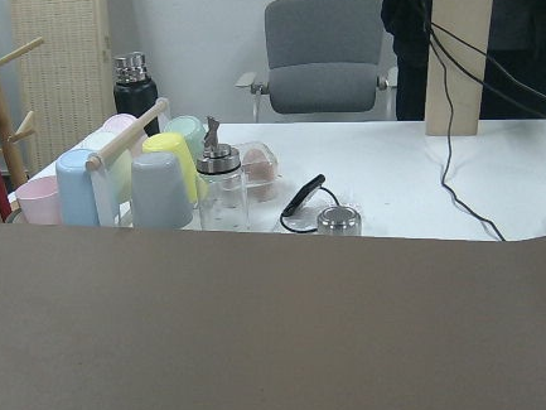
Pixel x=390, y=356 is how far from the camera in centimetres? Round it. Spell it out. Forty-four centimetres
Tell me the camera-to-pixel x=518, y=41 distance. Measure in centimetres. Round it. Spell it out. One hundred thirty-two centimetres
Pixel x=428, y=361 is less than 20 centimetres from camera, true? Nope
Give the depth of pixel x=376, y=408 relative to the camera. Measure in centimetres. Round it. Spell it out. Thirty-nine centimetres
